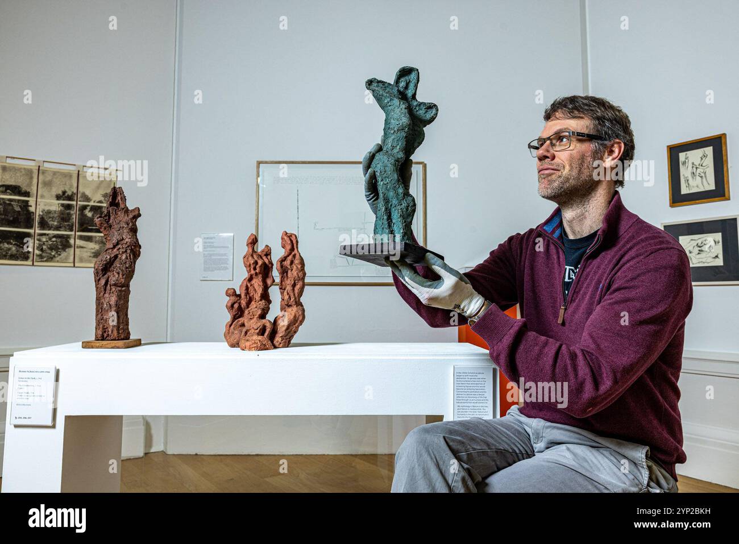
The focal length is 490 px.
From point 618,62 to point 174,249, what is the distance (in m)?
3.78

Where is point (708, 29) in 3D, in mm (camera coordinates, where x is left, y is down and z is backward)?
(-2230, -1595, -3240)

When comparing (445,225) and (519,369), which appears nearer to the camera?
(519,369)

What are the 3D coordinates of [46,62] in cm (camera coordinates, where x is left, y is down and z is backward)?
(238, -154, -362)

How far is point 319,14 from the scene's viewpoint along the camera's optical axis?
407 centimetres

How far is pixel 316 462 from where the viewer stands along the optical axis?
3.49 meters

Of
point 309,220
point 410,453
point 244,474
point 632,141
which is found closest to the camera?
point 410,453

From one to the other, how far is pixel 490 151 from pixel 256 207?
196 centimetres

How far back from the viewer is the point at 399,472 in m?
1.53

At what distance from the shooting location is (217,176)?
3.95 m

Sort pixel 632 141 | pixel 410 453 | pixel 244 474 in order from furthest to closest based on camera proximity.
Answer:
1. pixel 244 474
2. pixel 632 141
3. pixel 410 453

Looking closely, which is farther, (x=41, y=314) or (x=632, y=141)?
(x=41, y=314)

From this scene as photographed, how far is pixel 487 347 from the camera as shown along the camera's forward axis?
3102 millimetres

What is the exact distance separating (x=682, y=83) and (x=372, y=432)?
327 cm

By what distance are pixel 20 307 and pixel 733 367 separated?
473 centimetres

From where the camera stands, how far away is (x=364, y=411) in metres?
1.90

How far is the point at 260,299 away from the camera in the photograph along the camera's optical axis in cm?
214

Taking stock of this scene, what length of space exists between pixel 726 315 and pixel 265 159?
343cm

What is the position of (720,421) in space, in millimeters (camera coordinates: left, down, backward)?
(-2199, 937, -3082)

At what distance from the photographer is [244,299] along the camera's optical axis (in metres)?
2.15

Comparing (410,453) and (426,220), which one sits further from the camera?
(426,220)

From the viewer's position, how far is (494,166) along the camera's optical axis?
4020mm
